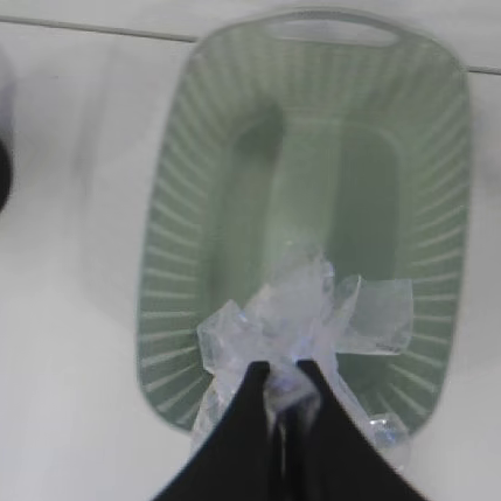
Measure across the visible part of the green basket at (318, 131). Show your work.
Real span ≈ 18.3 cm
Edges: (149, 209), (463, 237)
Span in pixels = sqrt((463 - 149)^2 + (237 - 209)^2) = 315 px
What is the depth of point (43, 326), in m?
0.372
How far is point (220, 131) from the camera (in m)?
0.364
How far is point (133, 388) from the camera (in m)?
0.365
